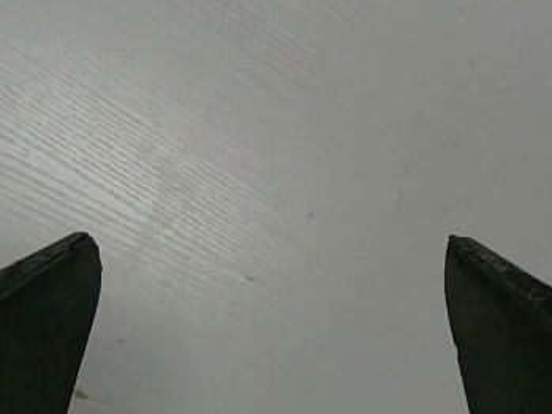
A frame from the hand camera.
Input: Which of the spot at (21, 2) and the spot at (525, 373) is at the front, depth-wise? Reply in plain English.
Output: Comparing how far the spot at (21, 2) and the spot at (525, 373) are from the camera, the nearer is the spot at (525, 373).
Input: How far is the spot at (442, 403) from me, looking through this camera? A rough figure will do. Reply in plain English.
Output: From the lens, the spot at (442, 403) is about 398 millimetres away.
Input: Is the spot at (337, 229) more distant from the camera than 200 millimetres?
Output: yes
